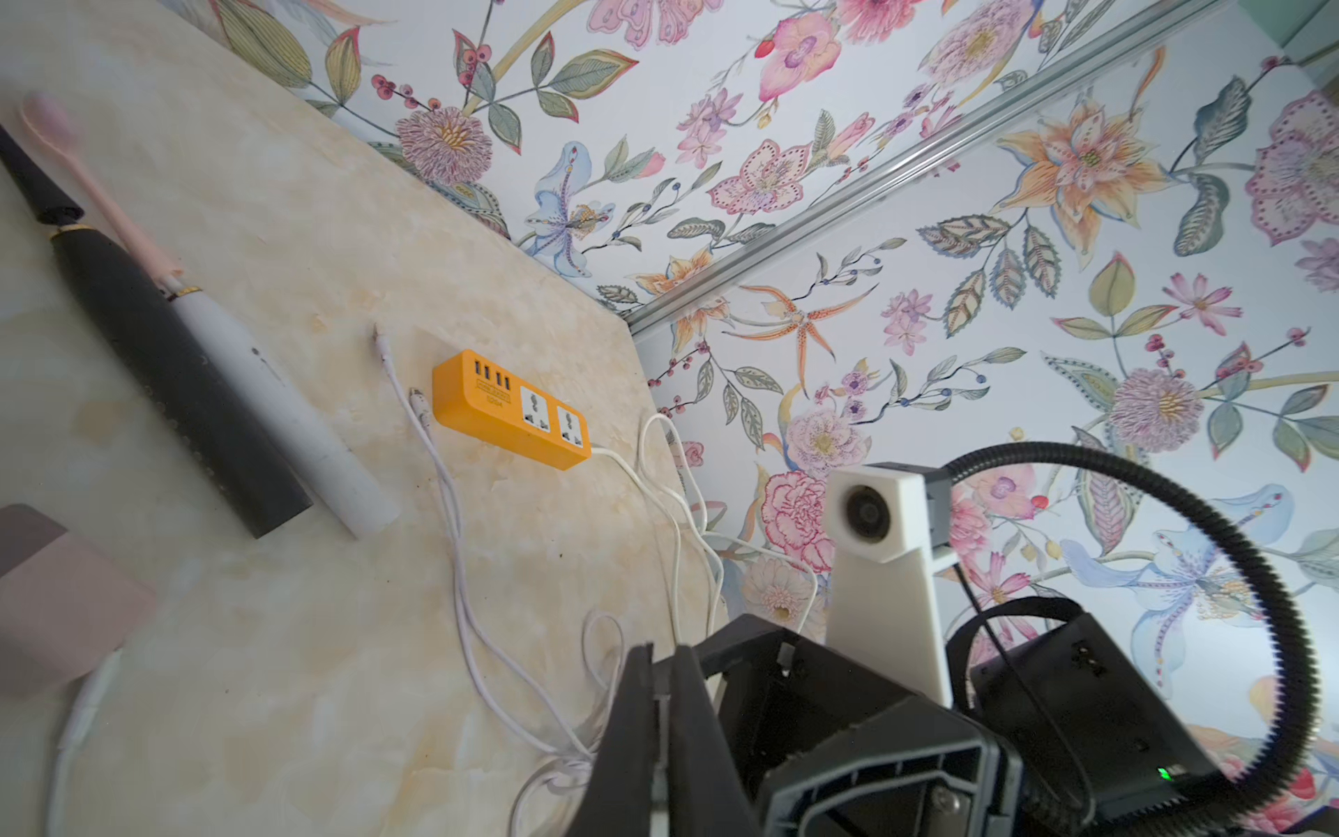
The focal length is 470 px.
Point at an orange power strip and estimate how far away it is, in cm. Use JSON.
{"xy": [485, 402], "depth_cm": 35.3}
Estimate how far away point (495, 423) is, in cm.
36.1
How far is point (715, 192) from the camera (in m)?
0.673
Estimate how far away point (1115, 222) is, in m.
0.656
